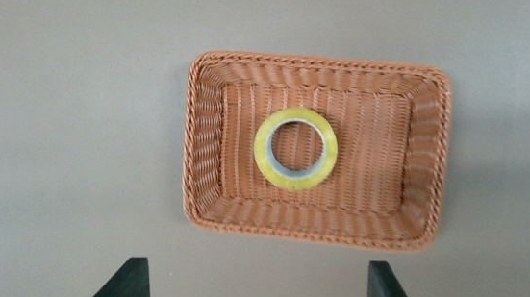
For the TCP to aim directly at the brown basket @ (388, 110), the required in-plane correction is 161 mm right and 73 mm up.
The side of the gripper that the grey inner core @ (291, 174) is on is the right.
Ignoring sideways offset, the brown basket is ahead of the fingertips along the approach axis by 379 mm.
